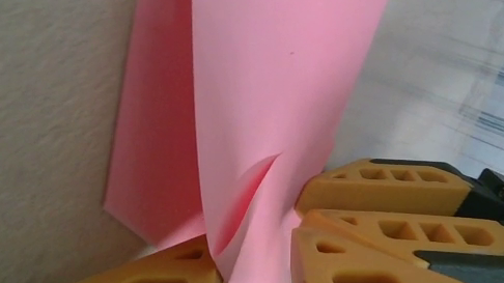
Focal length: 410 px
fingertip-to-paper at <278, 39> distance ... 5 centimetres
